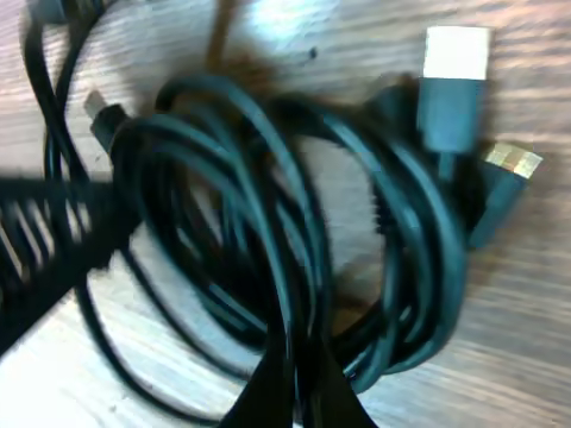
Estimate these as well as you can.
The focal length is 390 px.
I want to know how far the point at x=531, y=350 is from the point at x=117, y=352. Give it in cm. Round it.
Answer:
I get 24cm.
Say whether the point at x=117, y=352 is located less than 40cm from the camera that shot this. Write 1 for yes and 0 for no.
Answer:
1
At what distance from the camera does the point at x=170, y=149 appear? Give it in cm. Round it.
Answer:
Approximately 13cm.
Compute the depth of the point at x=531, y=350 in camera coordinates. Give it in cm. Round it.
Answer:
11cm.
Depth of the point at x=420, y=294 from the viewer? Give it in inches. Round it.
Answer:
It's roughly 4in from the lens.
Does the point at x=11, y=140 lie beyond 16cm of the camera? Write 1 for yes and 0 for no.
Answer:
1
